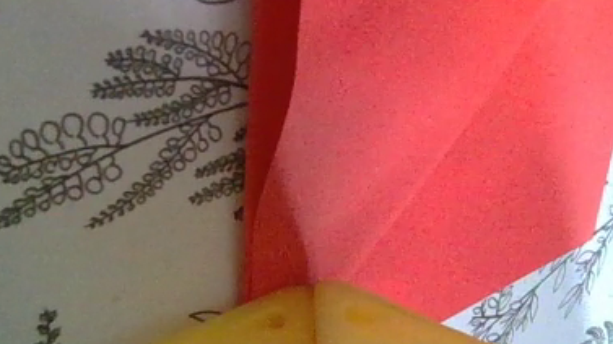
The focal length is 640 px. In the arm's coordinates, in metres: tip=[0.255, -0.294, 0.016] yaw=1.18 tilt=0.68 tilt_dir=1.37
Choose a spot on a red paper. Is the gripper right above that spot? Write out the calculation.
Red paper: at (447, 13)
Spot straight below the gripper: (308, 309)
Error right in the picture ≈ 0.024 m
Error up in the picture ≈ 0.042 m
Picture right, in the arm's axes = (cos(yaw), sin(yaw)) = (cos(1.18), sin(1.18)) = (0.381, 0.925)
Picture up, in the arm's axes = (-sin(yaw), cos(yaw)) = (-0.925, 0.381)
Move = error right × picture right + error up × picture up = 0.024 × (0.381, 0.925) + 0.042 × (-0.925, 0.381) = (-0.030, 0.038) m
New position = tip + move = (0.255, -0.294) + (-0.030, 0.038) = (0.225, -0.256) m
Length of the move = √((-0.030)² + 0.038²) = 0.048 m
Lined up (within 0.02 m)? 0.048 ≥ 0.02, so no
